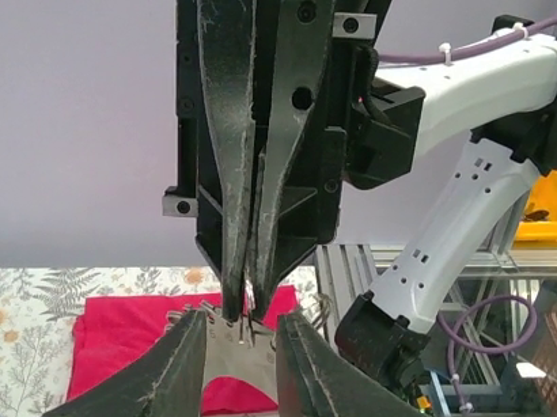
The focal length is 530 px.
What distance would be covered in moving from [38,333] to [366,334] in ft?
1.49

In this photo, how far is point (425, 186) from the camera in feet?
2.81

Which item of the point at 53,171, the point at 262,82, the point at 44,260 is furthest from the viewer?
the point at 44,260

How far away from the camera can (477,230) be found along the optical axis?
514 mm

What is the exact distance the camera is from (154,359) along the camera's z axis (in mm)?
100

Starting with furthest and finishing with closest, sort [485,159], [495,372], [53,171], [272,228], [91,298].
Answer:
[53,171] > [91,298] > [495,372] > [485,159] > [272,228]

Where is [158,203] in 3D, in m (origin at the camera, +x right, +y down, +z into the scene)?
(-0.192, -0.008, 0.839)

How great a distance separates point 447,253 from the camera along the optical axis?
0.52 m

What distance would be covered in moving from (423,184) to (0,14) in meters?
0.65

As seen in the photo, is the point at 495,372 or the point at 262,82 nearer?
the point at 262,82

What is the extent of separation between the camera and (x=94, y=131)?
769 mm

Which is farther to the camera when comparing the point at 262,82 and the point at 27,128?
the point at 27,128

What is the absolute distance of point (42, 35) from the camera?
0.70 meters

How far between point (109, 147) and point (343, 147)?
2.065 ft

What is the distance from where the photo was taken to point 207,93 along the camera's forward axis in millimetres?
194

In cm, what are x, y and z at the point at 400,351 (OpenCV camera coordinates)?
(12.1, 14.2, 52.2)

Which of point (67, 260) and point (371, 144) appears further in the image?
point (67, 260)

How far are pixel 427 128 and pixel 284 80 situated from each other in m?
0.21

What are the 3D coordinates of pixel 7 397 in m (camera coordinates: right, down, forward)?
(-0.333, 0.231, 0.610)

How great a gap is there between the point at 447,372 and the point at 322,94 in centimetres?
55.6

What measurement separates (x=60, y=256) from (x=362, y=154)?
2.304 feet

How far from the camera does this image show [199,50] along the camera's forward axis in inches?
8.13

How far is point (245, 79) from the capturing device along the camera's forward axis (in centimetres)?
19.5
